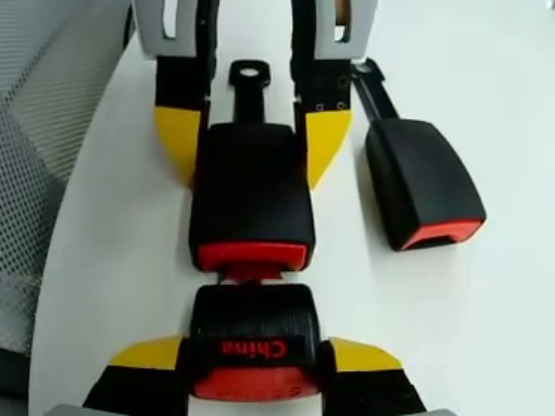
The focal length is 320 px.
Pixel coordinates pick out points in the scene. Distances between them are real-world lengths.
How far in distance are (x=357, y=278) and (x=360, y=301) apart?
12mm

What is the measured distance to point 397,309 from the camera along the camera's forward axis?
0.477 feet

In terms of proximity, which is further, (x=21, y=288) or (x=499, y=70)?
(x=499, y=70)

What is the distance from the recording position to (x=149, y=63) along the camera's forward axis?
0.694 ft

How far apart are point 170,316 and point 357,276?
0.091 m

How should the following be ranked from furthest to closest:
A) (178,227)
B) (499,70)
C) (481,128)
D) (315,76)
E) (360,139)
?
(499,70) → (481,128) → (360,139) → (178,227) → (315,76)

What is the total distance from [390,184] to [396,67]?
0.458 feet

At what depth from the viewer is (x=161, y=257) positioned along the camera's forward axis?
0.145 meters

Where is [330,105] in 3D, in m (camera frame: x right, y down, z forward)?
(0.024, -0.045, 0.133)

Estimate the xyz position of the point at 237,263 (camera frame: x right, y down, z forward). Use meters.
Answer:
(-0.016, 0.023, 0.131)

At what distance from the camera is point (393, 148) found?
0.158 metres

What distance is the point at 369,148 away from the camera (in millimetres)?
178

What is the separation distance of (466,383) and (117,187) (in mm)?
220

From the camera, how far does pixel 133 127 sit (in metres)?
0.180

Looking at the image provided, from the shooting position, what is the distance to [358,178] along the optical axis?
17.8 centimetres

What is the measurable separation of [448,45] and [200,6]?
11.57 inches

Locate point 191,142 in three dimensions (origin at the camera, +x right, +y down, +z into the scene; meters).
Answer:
(-0.038, -0.030, 0.137)

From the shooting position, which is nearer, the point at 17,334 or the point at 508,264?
the point at 17,334

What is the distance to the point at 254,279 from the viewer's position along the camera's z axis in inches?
5.17

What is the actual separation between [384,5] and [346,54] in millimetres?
267

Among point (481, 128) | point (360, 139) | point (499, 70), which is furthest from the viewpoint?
point (499, 70)

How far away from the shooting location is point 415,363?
133 millimetres

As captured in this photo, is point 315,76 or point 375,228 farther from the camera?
point 375,228
